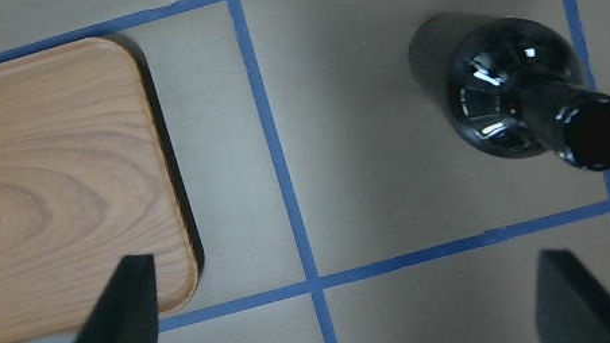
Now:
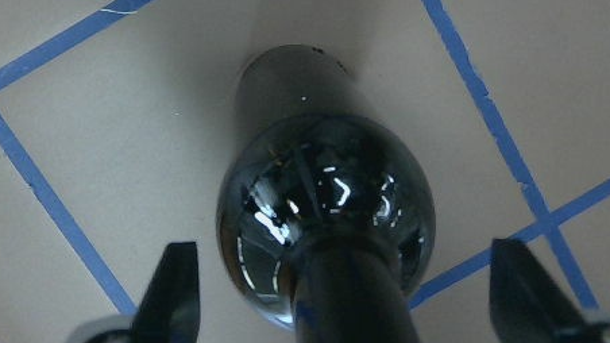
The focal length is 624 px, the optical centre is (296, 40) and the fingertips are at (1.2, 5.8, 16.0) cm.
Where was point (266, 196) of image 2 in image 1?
[484, 61]
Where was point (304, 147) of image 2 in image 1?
[508, 36]
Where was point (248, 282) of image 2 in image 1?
[465, 112]
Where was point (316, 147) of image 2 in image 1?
[518, 36]
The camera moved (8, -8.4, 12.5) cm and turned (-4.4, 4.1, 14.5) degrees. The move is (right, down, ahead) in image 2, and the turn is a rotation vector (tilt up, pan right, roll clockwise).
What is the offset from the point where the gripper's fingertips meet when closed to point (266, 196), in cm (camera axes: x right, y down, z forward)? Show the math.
Match in image 1: (484, 61)
Lens distortion: small
With the camera's turn undone = (484, 61) rotated by (4.4, -4.1, -14.5) degrees = (430, -28)
Parallax in y = -28 - 196 = -224 px
Pixels from centre = -28 - 40 = -68 px
Depth = (focal length * move down - pixels from centre * move ahead) / parallax = (624 * (-8.4) - (-68) * 12.5) / (-224) = (-5241.6 - (-850)) / (-224) = -4391.6 / (-224) = 19.6 cm
Right of the camera = (x - centre x) * depth / focal length = (266 - 296) * 19.6 / 624 = -0.9 cm
Down from the camera = (y - centre y) * depth / focal length = (196 - 40) * 19.6 / 624 = 4.9 cm
From the fingertips = (right, down, depth) - fingertips = (-0.9, 4.9, 19.6) - (1.2, 5.8, 16.0) = (-2.1, -0.9, 3.6) cm
Between the fingers? no
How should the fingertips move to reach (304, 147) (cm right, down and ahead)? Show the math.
Match in image 1: (508, 36)
Lens distortion: small
With the camera's turn undone = (508, 36) rotated by (4.4, -4.1, -14.5) degrees = (447, -58)
Parallax in y = -58 - 147 = -205 px
Pixels from centre = -58 - 40 = -98 px
Depth = (focal length * move down - pixels from centre * move ahead) / parallax = (624 * (-8.4) - (-98) * 12.5) / (-205) = (-5241.6 - (-1225)) / (-205) = -4016.6 / (-205) = 19.6 cm
Right of the camera = (x - centre x) * depth / focal length = (304 - 296) * 19.6 / 624 = 0.3 cm
Down from the camera = (y - centre y) * depth / focal length = (147 - 40) * 19.6 / 624 = 3.4 cm
From the fingertips = (right, down, depth) - fingertips = (0.3, 3.4, 19.6) - (1.2, 5.8, 16.0) = (-0.9, -2.4, 3.6) cm
Between the fingers? no
